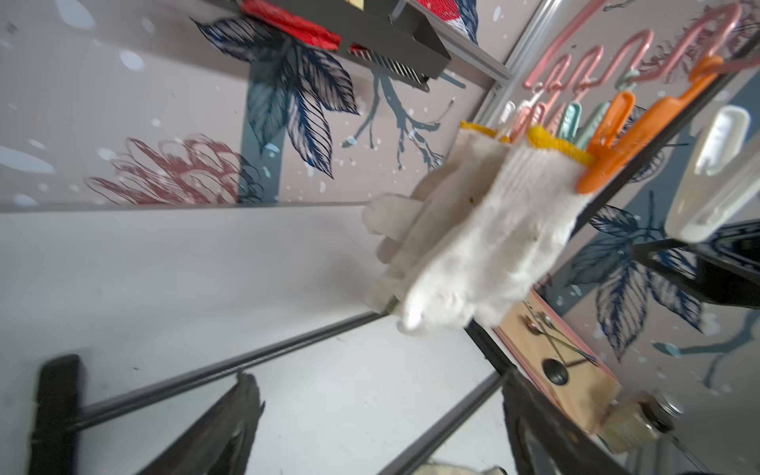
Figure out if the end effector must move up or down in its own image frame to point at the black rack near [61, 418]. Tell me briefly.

Down, in its own frame.

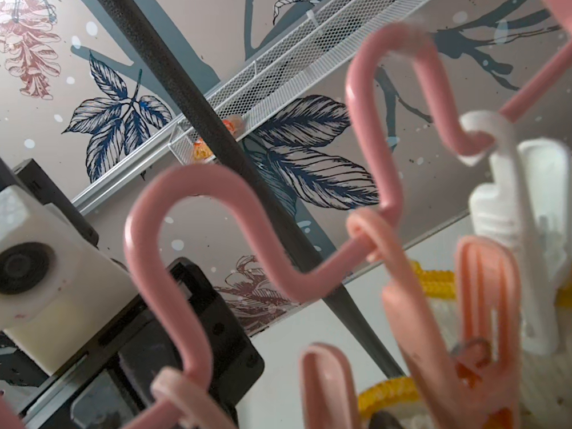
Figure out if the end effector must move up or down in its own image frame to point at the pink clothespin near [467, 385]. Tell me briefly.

Up, in its own frame.

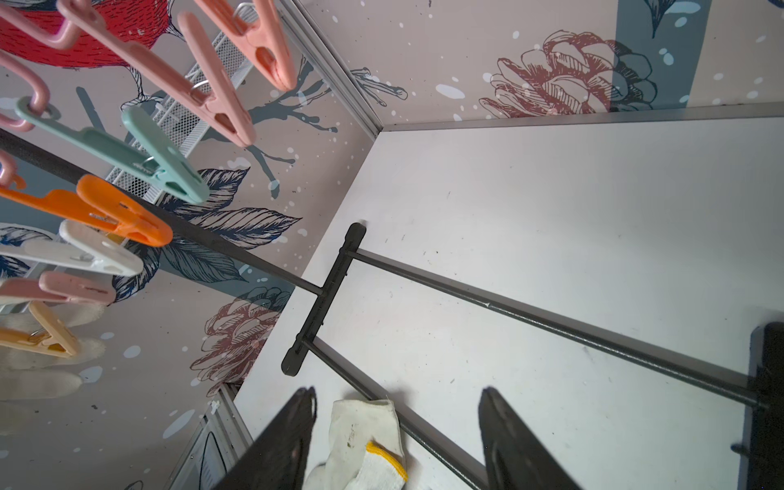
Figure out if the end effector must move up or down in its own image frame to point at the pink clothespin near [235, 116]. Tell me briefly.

Up, in its own frame.

